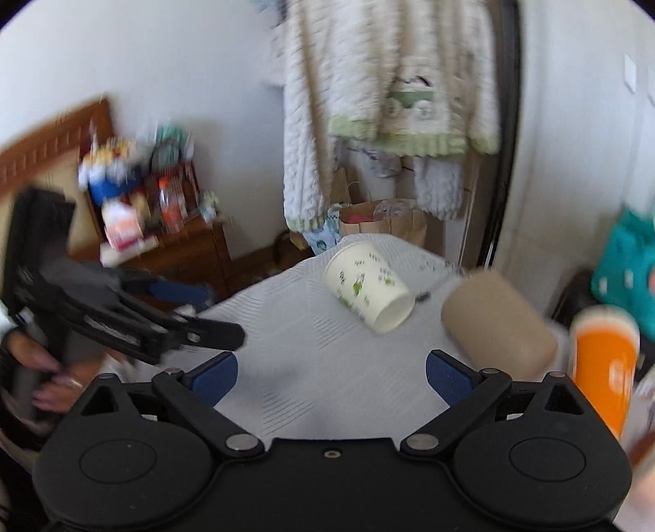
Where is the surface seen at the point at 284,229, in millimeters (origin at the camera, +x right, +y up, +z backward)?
(-241, 305, -1592)

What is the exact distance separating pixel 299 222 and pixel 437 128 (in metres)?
0.52

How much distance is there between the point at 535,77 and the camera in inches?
20.89

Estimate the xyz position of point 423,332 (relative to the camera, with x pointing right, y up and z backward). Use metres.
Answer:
(0.096, -0.047, -0.303)

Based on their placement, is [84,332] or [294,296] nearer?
[84,332]

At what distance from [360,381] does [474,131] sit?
2.556 ft

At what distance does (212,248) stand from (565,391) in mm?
1053

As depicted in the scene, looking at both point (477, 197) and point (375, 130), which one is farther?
point (477, 197)

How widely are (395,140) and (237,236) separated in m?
1.01

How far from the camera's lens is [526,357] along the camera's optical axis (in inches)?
7.84

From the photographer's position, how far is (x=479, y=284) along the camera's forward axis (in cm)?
24.8

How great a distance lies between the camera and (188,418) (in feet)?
0.20

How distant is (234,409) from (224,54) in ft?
4.37

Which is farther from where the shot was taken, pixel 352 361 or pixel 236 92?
pixel 236 92

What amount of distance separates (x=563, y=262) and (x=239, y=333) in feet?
3.08

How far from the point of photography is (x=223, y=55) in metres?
0.94

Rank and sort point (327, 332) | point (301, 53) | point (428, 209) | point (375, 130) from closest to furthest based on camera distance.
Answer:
1. point (327, 332)
2. point (375, 130)
3. point (301, 53)
4. point (428, 209)

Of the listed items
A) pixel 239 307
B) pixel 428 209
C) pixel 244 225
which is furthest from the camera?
pixel 244 225

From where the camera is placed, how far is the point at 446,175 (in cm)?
90.0

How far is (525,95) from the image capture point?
0.58 meters

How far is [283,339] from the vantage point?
1.003 feet

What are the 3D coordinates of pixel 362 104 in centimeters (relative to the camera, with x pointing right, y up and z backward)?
(6.4, 36.2, -52.7)

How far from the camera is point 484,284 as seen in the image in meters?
0.25
